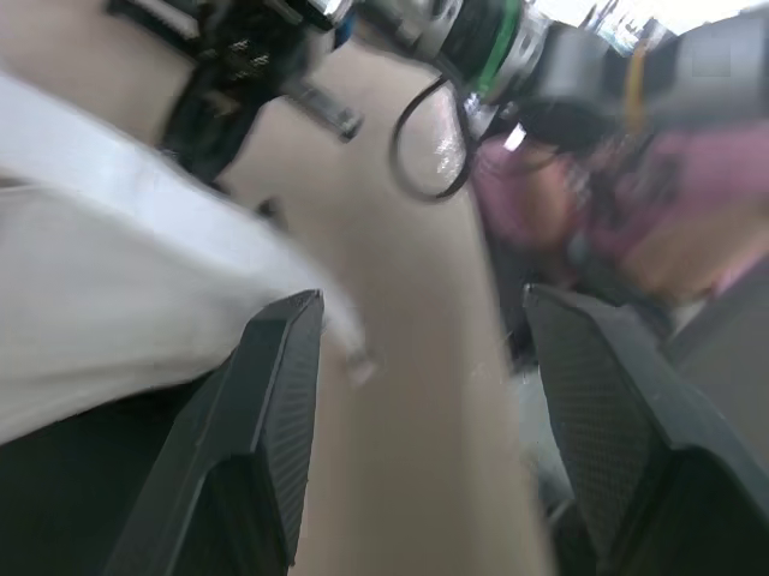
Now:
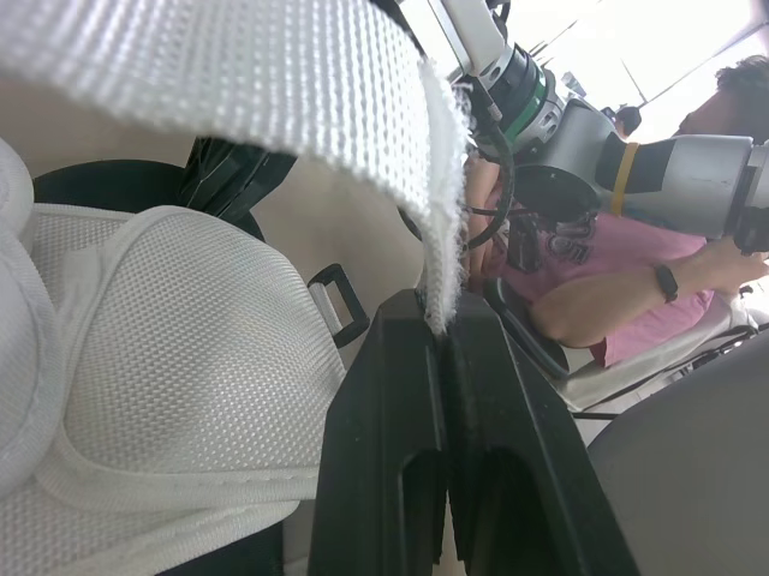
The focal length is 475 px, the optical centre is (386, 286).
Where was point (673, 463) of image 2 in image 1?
[712, 373]
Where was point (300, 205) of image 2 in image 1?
[300, 186]
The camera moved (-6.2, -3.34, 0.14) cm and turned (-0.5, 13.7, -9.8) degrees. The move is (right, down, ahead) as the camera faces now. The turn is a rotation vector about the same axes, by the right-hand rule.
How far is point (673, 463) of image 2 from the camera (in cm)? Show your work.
Match in image 1: (712, 373)
Lens distortion: small
Corrected for the turn = (712, 373) rotated by (0.5, -13.7, 9.8) degrees = (550, 398)
Disparity in x = 550 - 673 = -123 px
Pixels from centre = 550 - 386 = 164 px
Depth = (focal length * move right - pixels from centre * move ahead) / disparity = (475 * (-6.2) - 164 * 0.14) / (-123) = (-2945 - 22.96) / (-123) = -2967.96 / (-123) = 24.1 cm
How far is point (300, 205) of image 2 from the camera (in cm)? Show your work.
Match in image 1: (300, 186)
Lens distortion: small
Corrected for the turn = (300, 186) rotated by (0.5, -13.7, 9.8) degrees = (196, 150)
Disparity in x = 196 - 300 = -104 px
Pixels from centre = 196 - 386 = -190 px
Depth = (focal length * move right - pixels from centre * move ahead) / disparity = (475 * (-6.2) - (-190) * 0.14) / (-104) = (-2945 - (-26.6)) / (-104) = -2918.4 / (-104) = 28.1 cm
